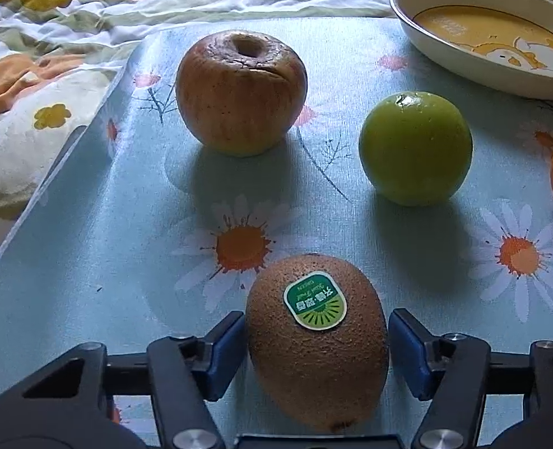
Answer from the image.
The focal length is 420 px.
Operator: Is the brown kiwi located at 320,342 further back in the scene than the daisy-print tablecloth located at 112,230?
Robot: No
Operator: Where along the depth axis is the green apple located at 416,149, counting from the camera? No need to be exact.
Robot: Approx. 173 millimetres
Operator: Distance between the daisy-print tablecloth located at 112,230 and the brown kiwi located at 320,342 please
No need to be exact.
Robot: Approx. 137 millimetres
Operator: How far does the wrinkled red apple located at 241,93 lie from the point of view of this shot? No need to be exact.
Robot: Approx. 192 millimetres
Operator: How far is the point at 32,417 to the point at 358,385? No need to be exact.
Robot: Approx. 93 millimetres
Operator: What's the z-distance of the point at 385,26 from the camera? No need to be exact.
Robot: Approx. 333 millimetres
Operator: Range to the point at 317,388? No need to be exact.
Robot: Approx. 120 millimetres
